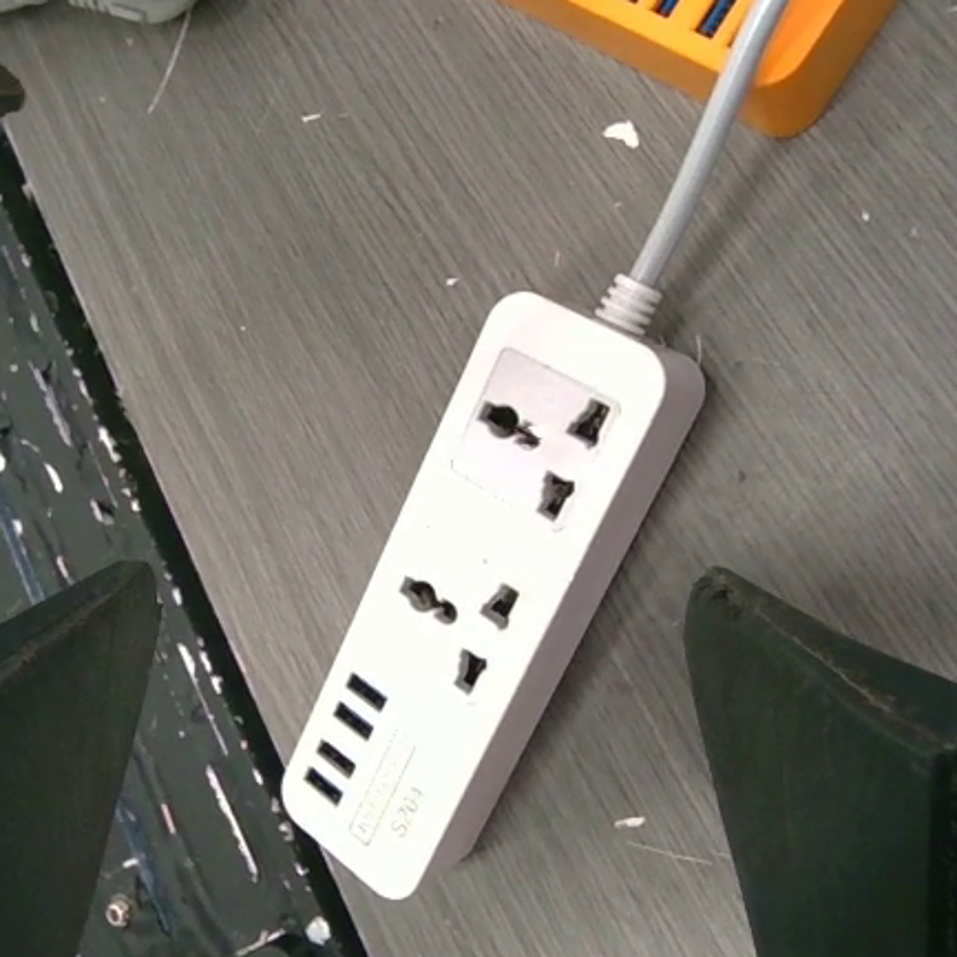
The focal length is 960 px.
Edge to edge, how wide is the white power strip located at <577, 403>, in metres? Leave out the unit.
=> 0.054
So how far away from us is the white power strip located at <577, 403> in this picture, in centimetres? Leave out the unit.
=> 22.1
